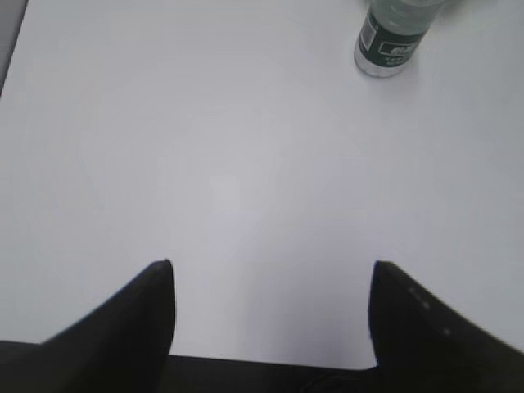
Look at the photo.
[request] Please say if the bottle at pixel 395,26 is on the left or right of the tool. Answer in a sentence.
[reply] Compared with the jaws, the bottle at pixel 395,26 is off to the right.
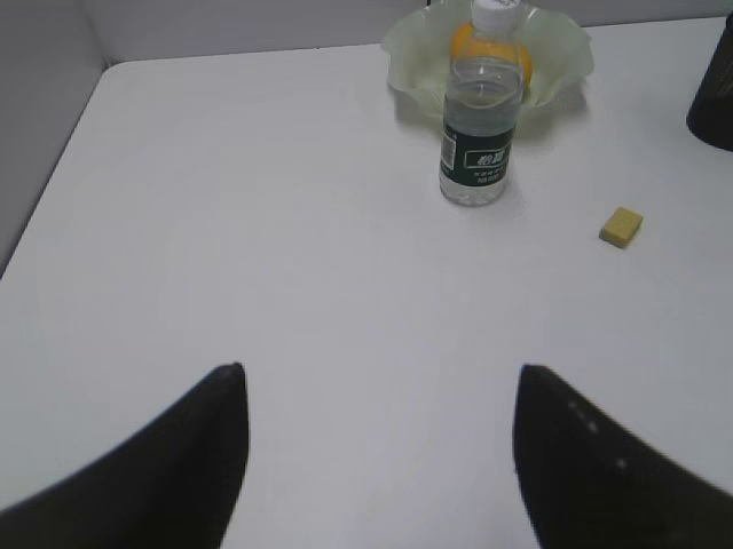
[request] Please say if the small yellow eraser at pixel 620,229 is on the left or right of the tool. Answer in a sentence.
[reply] Compared with the jaws, the small yellow eraser at pixel 620,229 is off to the right.
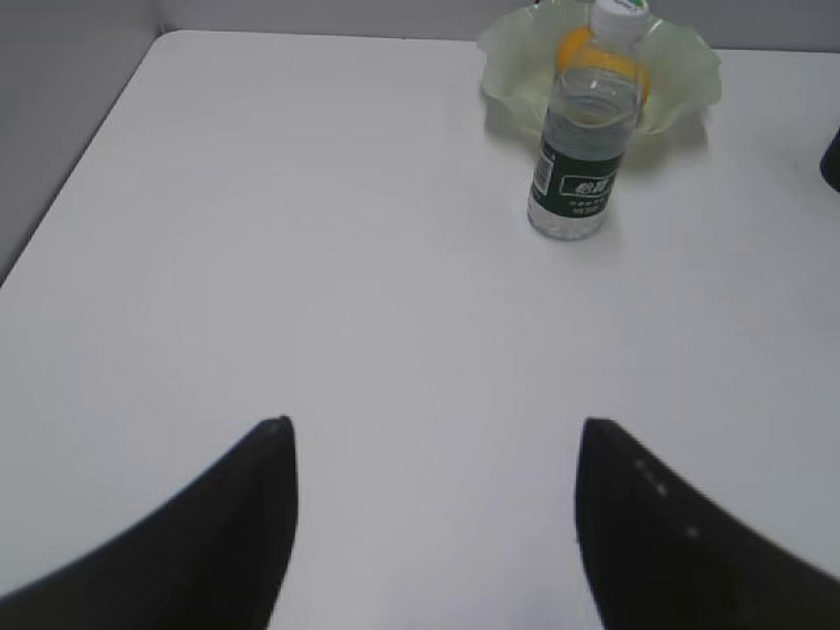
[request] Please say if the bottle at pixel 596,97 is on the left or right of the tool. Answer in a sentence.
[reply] Compared with the jaws, the bottle at pixel 596,97 is off to the right.
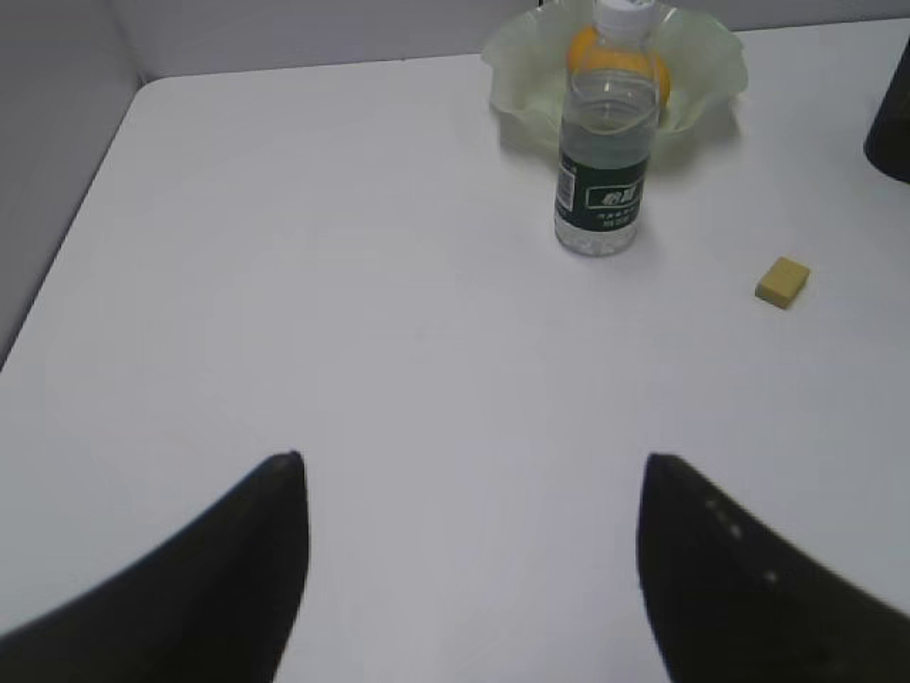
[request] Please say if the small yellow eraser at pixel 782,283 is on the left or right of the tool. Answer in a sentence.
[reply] Compared with the jaws, the small yellow eraser at pixel 782,283 is off to the right.
